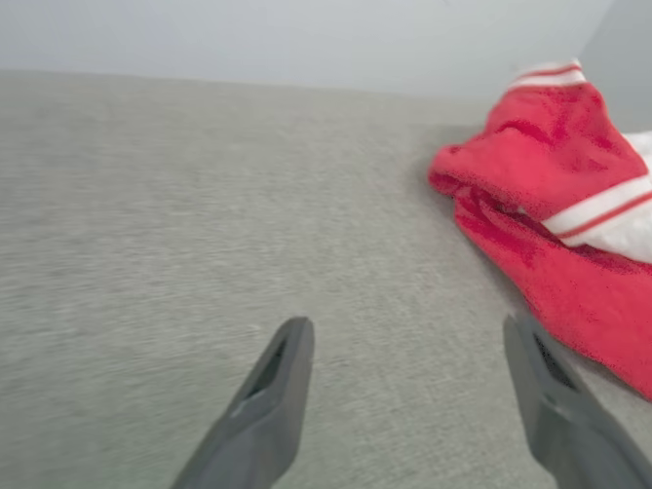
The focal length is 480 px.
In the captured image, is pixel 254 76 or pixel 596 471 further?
pixel 254 76

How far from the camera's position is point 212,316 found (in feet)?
0.66

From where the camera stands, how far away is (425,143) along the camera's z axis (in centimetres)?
32.9

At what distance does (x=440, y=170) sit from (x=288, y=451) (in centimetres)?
21.4

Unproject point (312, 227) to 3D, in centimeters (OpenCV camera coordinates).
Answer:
(-0.6, -0.9, 24.7)

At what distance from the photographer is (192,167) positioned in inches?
10.37

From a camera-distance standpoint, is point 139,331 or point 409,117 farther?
point 409,117

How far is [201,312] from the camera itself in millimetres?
202

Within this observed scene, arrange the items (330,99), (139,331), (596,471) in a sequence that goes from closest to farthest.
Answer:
(596,471)
(139,331)
(330,99)

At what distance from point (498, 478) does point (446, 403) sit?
0.04 meters

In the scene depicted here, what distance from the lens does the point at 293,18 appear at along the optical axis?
0.45m

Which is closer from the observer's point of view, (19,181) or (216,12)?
(19,181)

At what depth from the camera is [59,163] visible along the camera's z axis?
249 millimetres

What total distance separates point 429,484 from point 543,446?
0.354 ft

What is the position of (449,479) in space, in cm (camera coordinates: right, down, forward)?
(4.6, 8.9, 17.3)

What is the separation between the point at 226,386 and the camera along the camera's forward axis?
18.2 centimetres

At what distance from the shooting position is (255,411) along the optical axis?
0.08 meters

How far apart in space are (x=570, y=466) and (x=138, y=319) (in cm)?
16.7

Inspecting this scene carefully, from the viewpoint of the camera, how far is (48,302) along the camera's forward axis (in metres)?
0.19

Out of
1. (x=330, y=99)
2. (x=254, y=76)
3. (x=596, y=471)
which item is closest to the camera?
(x=596, y=471)

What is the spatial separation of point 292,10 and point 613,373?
1.305 ft

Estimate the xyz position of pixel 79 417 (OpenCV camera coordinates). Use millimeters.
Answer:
(-78, 56, 167)

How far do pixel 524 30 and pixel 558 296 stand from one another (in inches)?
18.14
